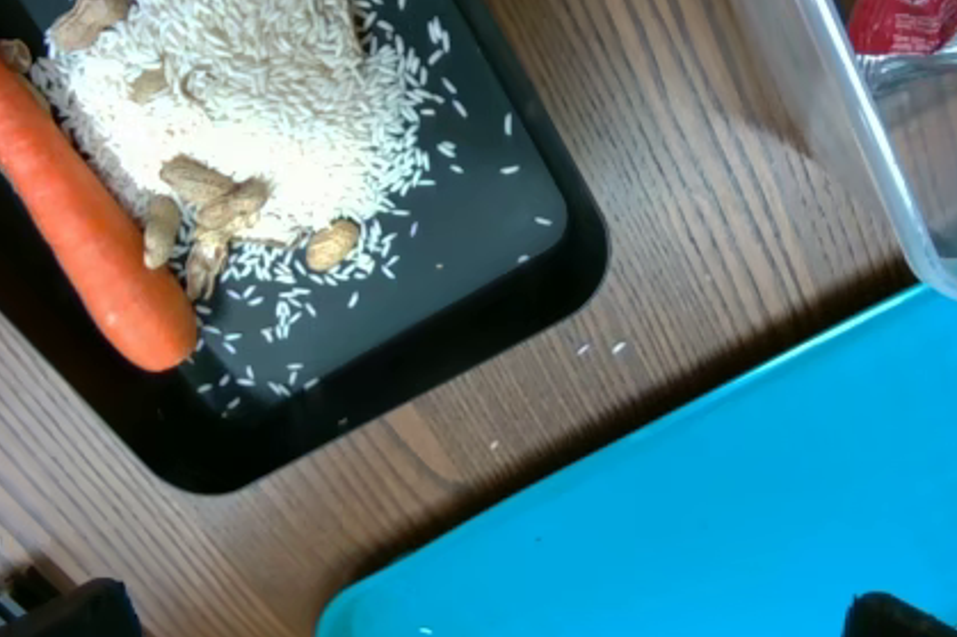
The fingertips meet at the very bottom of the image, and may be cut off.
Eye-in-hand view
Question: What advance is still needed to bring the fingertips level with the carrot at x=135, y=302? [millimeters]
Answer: 167

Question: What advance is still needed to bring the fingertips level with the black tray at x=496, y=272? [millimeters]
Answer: 193

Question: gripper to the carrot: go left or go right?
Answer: left

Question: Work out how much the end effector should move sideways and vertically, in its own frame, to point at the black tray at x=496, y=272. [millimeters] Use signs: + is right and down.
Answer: (2, 22)

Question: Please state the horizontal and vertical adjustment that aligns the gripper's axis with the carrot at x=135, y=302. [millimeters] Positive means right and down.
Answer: (-123, 23)

